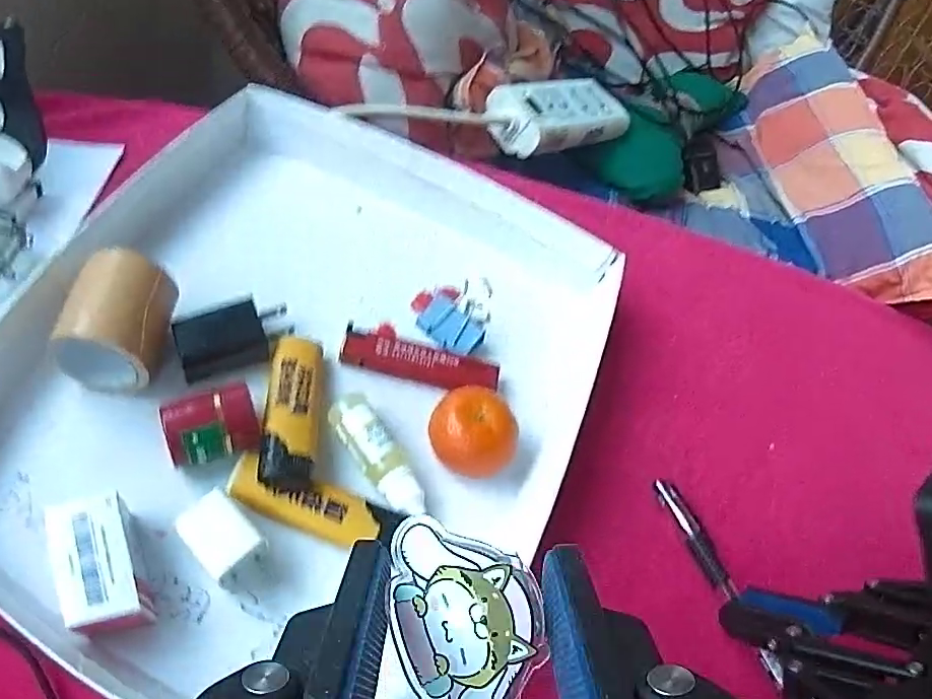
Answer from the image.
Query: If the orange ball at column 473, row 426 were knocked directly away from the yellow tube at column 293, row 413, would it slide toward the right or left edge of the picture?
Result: right
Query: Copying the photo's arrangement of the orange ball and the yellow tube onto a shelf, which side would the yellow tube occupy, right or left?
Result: left
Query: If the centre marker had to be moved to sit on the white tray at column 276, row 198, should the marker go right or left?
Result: left
